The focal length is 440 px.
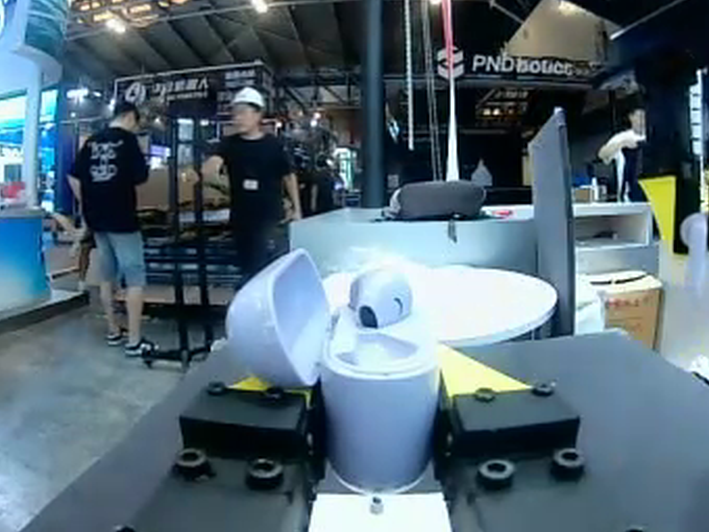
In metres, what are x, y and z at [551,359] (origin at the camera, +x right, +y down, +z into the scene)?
(0.280, 0.146, 0.584)

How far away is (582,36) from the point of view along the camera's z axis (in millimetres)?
4463

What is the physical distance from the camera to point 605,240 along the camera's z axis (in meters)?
2.49

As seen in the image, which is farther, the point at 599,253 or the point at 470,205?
the point at 599,253

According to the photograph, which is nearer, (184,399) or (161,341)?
(184,399)

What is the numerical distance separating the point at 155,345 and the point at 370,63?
2327mm

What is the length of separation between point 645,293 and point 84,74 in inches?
287.95

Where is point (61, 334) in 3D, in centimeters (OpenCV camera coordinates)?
(-190.0, 54.0, 239.4)

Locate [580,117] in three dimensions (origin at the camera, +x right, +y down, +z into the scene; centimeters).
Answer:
(308.4, -191.2, 514.5)

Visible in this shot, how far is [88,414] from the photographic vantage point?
154.3 centimetres

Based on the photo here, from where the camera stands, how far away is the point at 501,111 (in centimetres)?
514.0

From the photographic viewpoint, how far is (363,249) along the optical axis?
148.9cm

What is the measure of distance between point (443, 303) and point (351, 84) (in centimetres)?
525.8

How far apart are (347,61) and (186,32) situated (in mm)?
2471

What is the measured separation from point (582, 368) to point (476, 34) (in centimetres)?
603.0

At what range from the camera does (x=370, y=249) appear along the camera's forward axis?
4.876ft

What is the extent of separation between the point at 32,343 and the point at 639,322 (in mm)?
3526

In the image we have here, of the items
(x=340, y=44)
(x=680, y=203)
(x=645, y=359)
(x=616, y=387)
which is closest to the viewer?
(x=680, y=203)

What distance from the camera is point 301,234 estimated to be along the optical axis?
1.53m

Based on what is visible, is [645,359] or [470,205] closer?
[645,359]

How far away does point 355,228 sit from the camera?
1481 millimetres

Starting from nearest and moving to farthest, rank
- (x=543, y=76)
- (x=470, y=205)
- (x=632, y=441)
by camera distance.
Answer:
(x=632, y=441) → (x=470, y=205) → (x=543, y=76)

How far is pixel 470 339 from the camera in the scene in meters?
0.75
